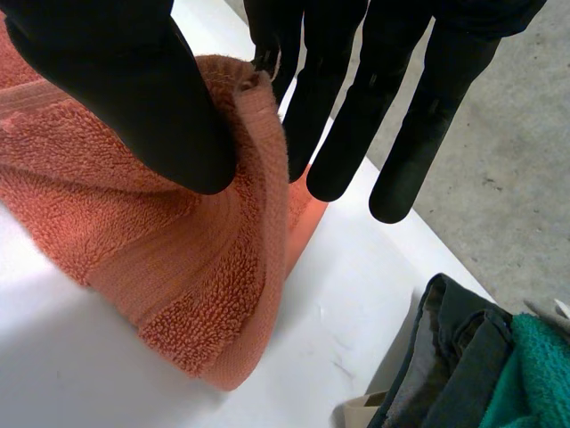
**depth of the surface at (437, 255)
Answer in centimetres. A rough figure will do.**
About 50 centimetres

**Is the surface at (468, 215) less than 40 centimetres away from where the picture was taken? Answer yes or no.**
No

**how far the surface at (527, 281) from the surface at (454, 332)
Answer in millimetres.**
About 384 millimetres

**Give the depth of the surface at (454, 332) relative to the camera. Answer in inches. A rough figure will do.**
About 10 inches

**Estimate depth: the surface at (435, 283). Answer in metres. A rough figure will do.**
About 0.31 metres

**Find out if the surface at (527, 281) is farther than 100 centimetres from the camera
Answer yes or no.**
No

